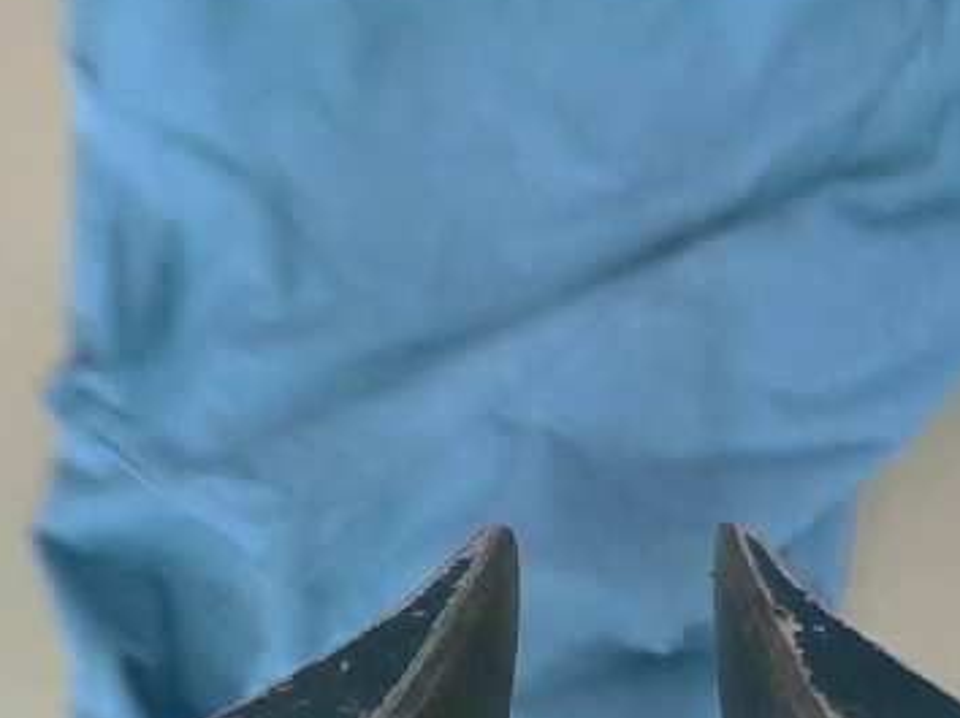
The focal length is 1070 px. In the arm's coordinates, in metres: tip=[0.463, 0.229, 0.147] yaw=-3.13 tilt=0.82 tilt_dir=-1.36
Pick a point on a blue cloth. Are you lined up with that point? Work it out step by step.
Blue cloth: at (589, 128)
Where the gripper would land if lowered vertically: (707, 457)
Error right in the image ~ -0.031 m
Error up in the image ~ 0.078 m
Image right, in the arm's axes = (cos(yaw), sin(yaw)) = (cos(-3.13), sin(-3.13)) = (-1.000, -0.012)
Image up, in the arm's axes = (-sin(yaw), cos(yaw)) = (0.012, -1.000)
Move = error right * image right + error up * image up = -0.031 * (-1.000, -0.012) + 0.078 * (0.012, -1.000) = (0.032, -0.078) m
Target = tip + move = (0.463, 0.229) + (0.032, -0.078) = (0.495, 0.151) m
Distance to move = sqrt(0.032**2 + (-0.078)**2) = 0.084 m
Lined up (within 0.02 m)? 0.084 >= 0.02, so no
